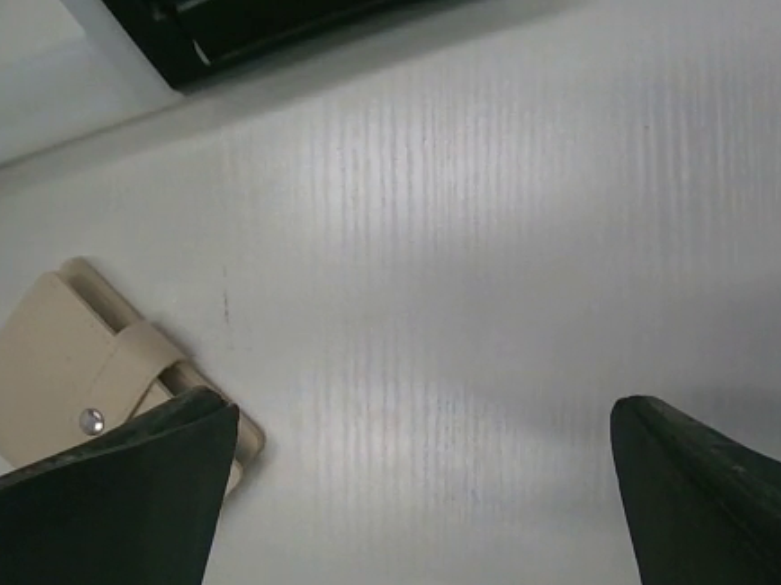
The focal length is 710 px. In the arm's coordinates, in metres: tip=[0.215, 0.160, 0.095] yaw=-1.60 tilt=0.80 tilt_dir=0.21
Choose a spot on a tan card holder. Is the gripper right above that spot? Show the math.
Tan card holder: at (74, 364)
Where the gripper would land: (488, 354)
Gap right in the image ≈ -0.149 m
Gap up in the image ≈ -0.008 m
Image right, in the arm's axes = (cos(yaw), sin(yaw)) = (cos(-1.60), sin(-1.60)) = (-0.029, -1.000)
Image up, in the arm's axes = (-sin(yaw), cos(yaw)) = (1.000, -0.029)
Move = gap right × image right + gap up × image up = -0.149 × (-0.029, -1.000) + (-0.008) × (1.000, -0.029) = (-0.004, 0.149) m
Target = tip + move = (0.215, 0.160) + (-0.004, 0.149) = (0.211, 0.309) m
Length of the move = √((-0.004)² + 0.149²) = 0.149 m
Lined up (within 0.02 m)? 0.149 ≥ 0.02, so no
